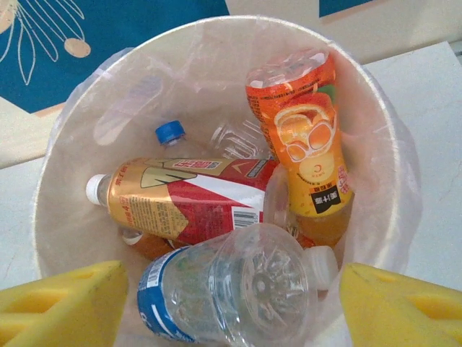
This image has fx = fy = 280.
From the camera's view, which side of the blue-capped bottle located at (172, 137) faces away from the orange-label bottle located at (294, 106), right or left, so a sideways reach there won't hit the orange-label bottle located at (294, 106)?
Left

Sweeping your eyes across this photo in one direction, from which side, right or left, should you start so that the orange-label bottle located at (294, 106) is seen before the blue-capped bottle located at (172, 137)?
Right

